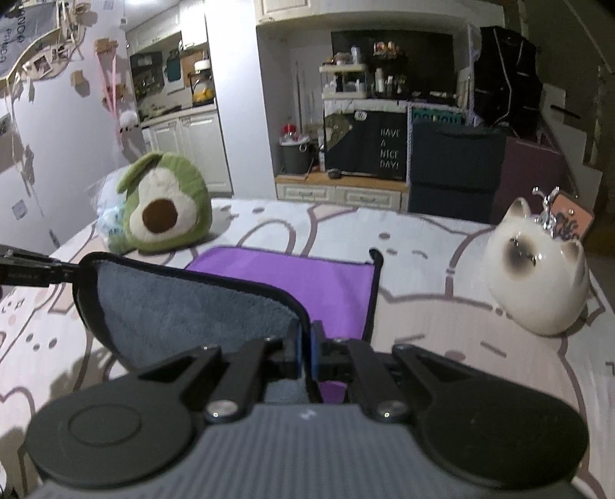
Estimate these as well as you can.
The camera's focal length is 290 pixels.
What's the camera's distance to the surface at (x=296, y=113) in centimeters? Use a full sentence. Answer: From the viewpoint of this photo, the surface at (x=296, y=113) is 224.4 centimetres away.
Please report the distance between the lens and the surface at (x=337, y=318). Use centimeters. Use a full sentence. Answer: Along the camera's viewing axis, the surface at (x=337, y=318) is 31.8 centimetres out.
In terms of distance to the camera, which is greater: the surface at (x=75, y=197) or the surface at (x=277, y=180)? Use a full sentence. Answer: Between the surface at (x=75, y=197) and the surface at (x=277, y=180), the more distant from the lens is the surface at (x=277, y=180).
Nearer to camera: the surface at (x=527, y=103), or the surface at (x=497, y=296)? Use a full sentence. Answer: Looking at the surface at (x=527, y=103) and the surface at (x=497, y=296), what sits nearer the lens is the surface at (x=497, y=296).
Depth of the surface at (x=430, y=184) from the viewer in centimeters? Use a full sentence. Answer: The camera is separated from the surface at (x=430, y=184) by 102.3 centimetres.
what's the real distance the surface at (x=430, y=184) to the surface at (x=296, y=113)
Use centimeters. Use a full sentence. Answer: The vector from the surface at (x=430, y=184) to the surface at (x=296, y=113) has a length of 166.7 centimetres.
